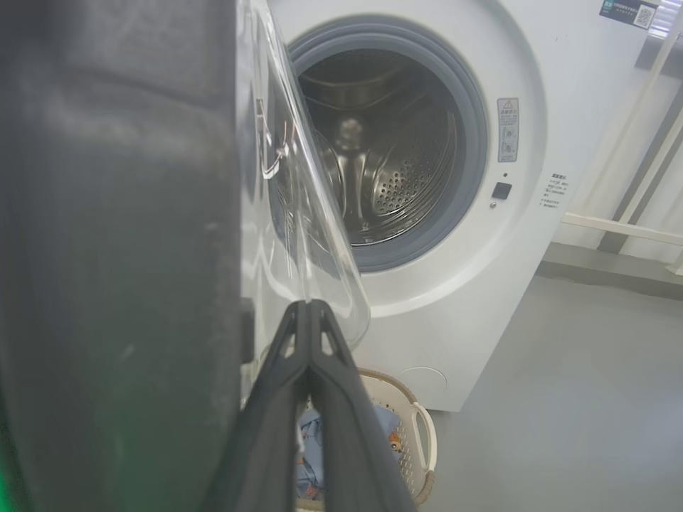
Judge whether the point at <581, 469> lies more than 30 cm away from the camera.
Yep
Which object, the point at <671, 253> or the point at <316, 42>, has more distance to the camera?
The point at <671, 253>
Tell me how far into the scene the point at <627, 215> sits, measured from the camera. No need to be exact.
146 cm
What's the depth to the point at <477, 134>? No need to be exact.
47 cm
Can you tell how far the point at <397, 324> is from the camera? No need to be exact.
59 cm
